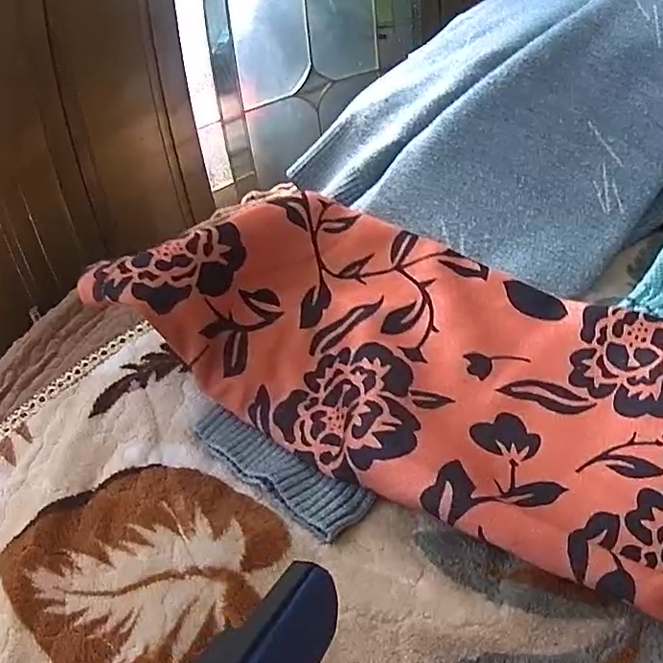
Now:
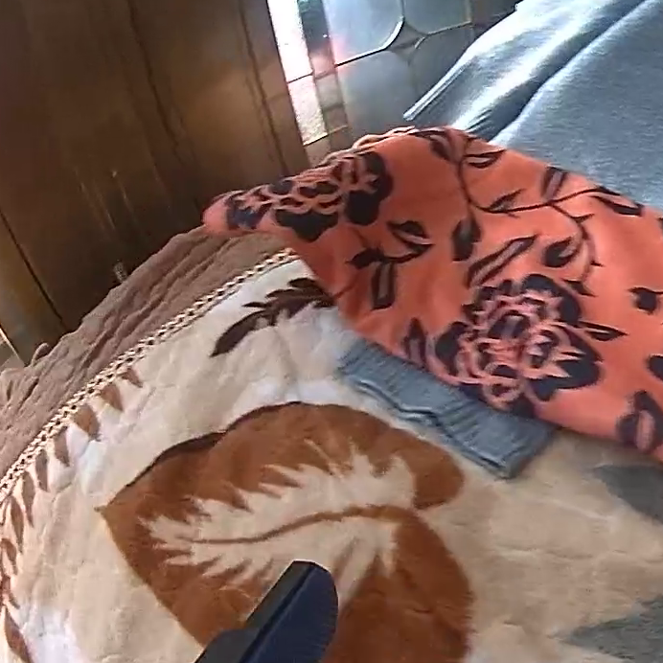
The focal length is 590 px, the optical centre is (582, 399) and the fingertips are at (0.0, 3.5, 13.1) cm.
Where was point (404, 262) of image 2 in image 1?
[256, 329]
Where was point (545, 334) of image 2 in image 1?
[368, 405]
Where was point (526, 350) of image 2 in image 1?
[351, 419]
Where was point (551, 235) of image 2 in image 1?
[394, 301]
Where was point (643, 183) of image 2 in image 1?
[495, 244]
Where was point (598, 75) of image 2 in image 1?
[458, 134]
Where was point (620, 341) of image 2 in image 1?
[447, 408]
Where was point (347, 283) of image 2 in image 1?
[200, 352]
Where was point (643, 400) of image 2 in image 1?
[451, 471]
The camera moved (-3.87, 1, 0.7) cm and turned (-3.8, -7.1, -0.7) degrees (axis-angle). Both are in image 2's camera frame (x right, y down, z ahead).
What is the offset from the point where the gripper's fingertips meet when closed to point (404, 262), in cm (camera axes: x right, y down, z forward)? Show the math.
In image 1: (256, 329)
Lens distortion: too large to triangulate
Estimated depth ≈ 23.9 cm
Right of the camera ≈ -7.6 cm
Down from the camera ≈ -5.9 cm
Offset = (right, down, depth) - fingertips = (-7.6, -5.9, 23.9) - (0.0, 3.5, 13.1) = (-7.6, -9.4, 10.8) cm
Between the fingers? no
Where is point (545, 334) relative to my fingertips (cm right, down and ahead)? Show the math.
In image 1: (368, 405)
Lens distortion: too large to triangulate
Estimated depth ≈ 20.7 cm
Right of the camera = (x - centre x) × depth / focal length = (545 - 582) × 20.7 / 590 = -1.3 cm
Down from the camera = (y - centre y) × depth / focal length = (334 - 399) × 20.7 / 590 = -2.3 cm
Offset = (right, down, depth) - fingertips = (-1.3, -2.3, 20.7) - (0.0, 3.5, 13.1) = (-1.3, -5.8, 7.6) cm
Between the fingers? no
